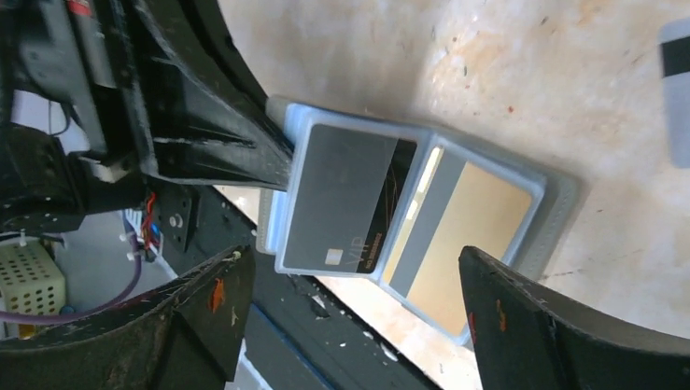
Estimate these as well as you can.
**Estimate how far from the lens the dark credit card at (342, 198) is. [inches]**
Estimated at 8.2 inches.

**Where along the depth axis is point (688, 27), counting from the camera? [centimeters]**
Roughly 13.9 centimeters.

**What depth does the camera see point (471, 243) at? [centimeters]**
Point (471, 243) sits about 19.4 centimeters away.

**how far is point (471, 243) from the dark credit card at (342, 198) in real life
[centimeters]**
Around 6.8 centimeters, point to point.

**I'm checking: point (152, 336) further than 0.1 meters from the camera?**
No.

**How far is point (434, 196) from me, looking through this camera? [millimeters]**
About 202 millimeters from the camera.

